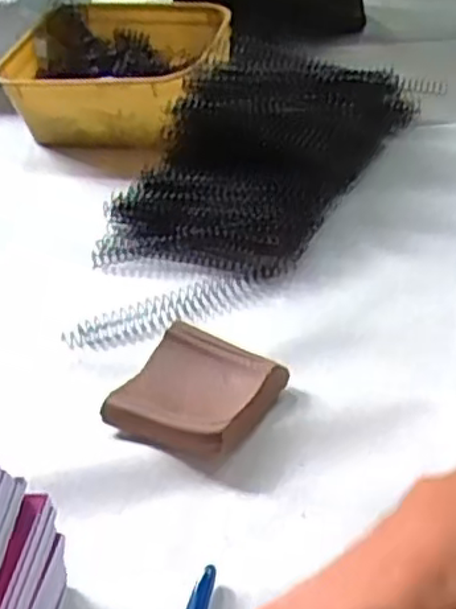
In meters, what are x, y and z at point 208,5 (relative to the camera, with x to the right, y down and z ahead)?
(-0.017, -0.297, 0.779)

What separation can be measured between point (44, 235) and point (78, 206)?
42mm

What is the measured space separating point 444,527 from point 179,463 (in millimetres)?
220

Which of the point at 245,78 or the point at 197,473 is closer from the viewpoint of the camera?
the point at 197,473

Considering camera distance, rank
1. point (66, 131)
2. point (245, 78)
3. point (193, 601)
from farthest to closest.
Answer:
point (66, 131) > point (245, 78) > point (193, 601)

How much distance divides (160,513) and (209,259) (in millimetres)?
219

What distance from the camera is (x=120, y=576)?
39.0 cm

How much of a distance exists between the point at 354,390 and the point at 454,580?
0.239 m

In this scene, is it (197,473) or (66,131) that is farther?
(66,131)

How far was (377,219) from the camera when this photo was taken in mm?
580

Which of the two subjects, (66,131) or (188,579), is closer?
(188,579)

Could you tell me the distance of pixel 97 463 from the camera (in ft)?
1.467

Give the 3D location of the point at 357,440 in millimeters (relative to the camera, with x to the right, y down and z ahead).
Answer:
(78, 82, 428)

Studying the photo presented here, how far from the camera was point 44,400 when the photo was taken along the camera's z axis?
50.1 centimetres

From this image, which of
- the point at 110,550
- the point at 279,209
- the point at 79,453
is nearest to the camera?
the point at 110,550

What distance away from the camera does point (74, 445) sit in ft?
1.514

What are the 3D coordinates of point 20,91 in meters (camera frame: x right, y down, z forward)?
(-0.186, -0.191, 0.720)

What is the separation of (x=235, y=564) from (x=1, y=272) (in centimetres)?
33.9

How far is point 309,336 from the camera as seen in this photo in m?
0.500

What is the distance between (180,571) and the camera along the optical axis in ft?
1.259

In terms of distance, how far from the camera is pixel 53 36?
80.1 centimetres

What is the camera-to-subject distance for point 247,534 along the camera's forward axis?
0.392 meters

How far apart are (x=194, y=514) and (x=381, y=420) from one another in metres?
0.125
